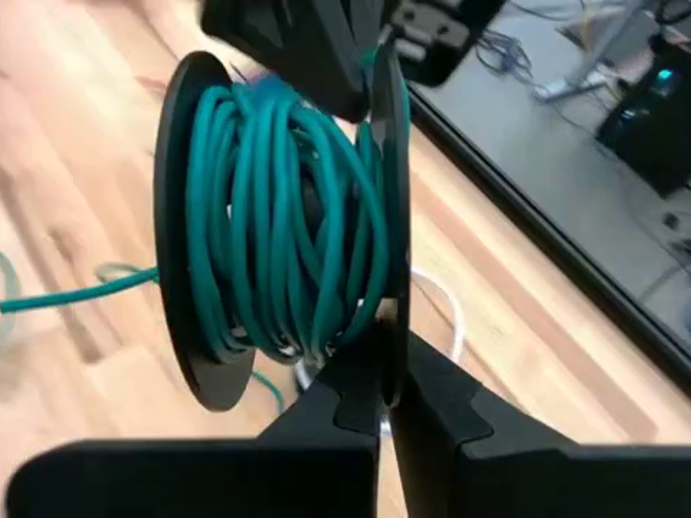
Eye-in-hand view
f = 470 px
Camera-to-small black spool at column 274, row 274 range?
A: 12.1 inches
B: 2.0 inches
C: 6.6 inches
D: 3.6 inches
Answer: D
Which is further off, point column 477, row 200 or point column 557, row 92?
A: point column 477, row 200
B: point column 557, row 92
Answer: B
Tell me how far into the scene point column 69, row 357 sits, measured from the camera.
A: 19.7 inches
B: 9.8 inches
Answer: B
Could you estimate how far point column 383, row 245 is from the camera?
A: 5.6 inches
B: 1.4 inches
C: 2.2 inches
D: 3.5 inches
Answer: D
